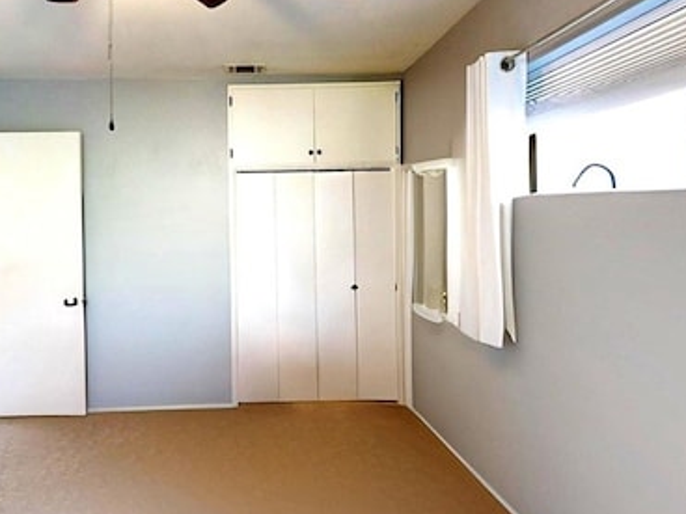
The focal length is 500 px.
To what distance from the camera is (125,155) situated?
352 cm

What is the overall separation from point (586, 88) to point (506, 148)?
1.11ft

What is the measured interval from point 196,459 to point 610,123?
2.58 metres

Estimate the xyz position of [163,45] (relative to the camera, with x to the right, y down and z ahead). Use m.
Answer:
(-1.10, -1.28, 2.93)

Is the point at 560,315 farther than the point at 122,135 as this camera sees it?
No

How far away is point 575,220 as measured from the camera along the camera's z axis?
6.60 ft

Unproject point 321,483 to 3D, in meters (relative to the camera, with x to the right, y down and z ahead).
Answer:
(-0.13, 1.19, 2.63)

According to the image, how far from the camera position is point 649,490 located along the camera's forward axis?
1.73 m

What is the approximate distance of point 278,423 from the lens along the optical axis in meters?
3.42

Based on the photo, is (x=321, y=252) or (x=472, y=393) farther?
(x=321, y=252)

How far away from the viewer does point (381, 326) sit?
3947 mm

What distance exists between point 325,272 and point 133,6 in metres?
2.20

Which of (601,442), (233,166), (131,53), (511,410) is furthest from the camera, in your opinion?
(233,166)

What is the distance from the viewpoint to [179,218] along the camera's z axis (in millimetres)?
3616

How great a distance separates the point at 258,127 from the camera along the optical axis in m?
3.70

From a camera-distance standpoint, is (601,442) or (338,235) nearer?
(601,442)

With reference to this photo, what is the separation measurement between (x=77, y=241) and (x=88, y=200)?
13.2 inches

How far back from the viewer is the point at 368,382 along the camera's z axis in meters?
3.92

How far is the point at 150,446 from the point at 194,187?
184 cm

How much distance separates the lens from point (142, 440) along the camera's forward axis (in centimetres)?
302

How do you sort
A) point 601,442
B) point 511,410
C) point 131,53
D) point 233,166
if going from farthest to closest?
point 233,166
point 131,53
point 511,410
point 601,442

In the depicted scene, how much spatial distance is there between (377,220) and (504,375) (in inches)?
67.2

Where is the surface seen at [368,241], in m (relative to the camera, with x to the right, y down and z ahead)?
(0.16, -0.12, 3.92)
